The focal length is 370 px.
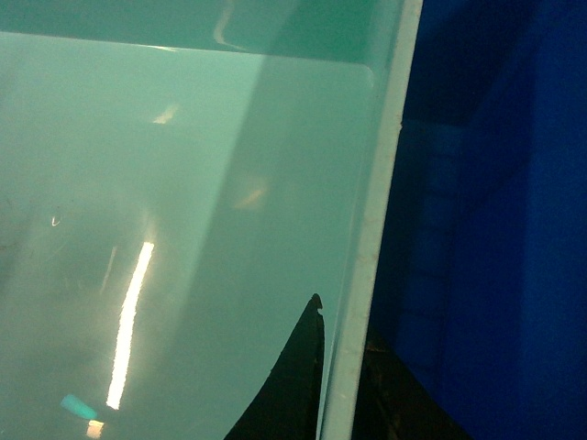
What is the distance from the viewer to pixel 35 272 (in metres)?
0.171

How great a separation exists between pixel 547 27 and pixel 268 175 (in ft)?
0.516

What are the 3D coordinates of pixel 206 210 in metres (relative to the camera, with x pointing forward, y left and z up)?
(0.170, 0.042, 0.007)

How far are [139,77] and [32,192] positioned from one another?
0.078m

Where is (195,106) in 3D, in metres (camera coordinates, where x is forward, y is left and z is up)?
(0.184, 0.051, 0.060)

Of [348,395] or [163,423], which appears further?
[163,423]

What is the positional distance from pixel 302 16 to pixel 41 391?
0.197 metres

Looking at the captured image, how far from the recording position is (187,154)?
0.584ft

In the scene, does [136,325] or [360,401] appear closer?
[360,401]

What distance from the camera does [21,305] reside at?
0.548 feet

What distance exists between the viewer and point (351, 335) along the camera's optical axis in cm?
7.5

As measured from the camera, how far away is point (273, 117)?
17.8 centimetres

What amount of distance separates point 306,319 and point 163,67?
6.47 inches

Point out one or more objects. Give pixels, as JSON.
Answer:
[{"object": "dark blue tub", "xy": [514, 229]}]

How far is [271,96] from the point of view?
18.1 cm

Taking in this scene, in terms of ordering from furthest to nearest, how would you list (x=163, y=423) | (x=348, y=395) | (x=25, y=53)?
(x=25, y=53), (x=163, y=423), (x=348, y=395)

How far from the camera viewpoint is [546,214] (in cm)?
14.7

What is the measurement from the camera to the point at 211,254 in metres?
0.164
